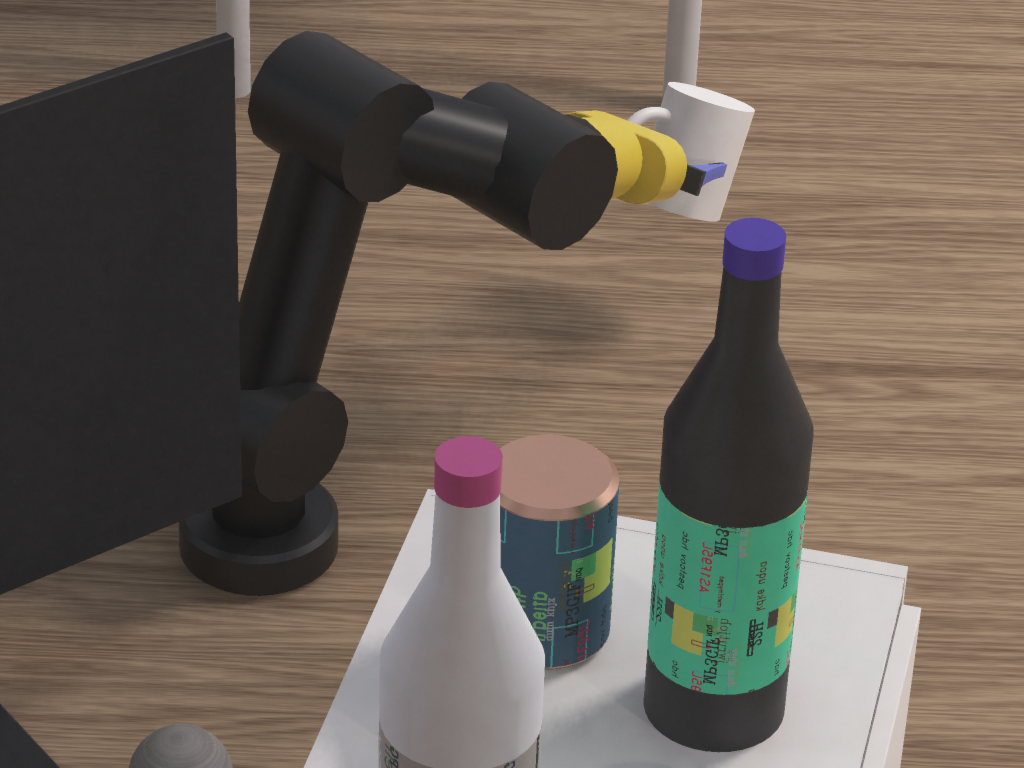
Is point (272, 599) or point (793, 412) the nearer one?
point (793, 412)

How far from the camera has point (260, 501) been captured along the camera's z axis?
230.3cm

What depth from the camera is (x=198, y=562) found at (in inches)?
91.51

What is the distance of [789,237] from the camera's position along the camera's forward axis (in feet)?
8.925

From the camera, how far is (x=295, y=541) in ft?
7.612

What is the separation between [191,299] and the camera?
6.862ft

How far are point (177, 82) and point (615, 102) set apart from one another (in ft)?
3.069

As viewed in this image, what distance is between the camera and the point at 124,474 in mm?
2131

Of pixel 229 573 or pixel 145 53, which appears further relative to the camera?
pixel 145 53

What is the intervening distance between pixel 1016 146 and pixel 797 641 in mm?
1084

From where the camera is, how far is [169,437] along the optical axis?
7.017 ft

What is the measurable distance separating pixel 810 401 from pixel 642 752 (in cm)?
79.6

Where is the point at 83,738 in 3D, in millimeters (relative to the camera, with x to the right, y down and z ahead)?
(-280, 232, 2200)

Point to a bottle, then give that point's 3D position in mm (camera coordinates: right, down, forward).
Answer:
[462, 637], at (-22, 114, 1509)

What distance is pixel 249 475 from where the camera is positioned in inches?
88.94

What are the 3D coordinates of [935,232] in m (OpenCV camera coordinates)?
(0.344, -0.123, 2.733)

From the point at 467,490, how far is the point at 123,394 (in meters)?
0.663

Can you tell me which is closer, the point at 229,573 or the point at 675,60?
the point at 229,573
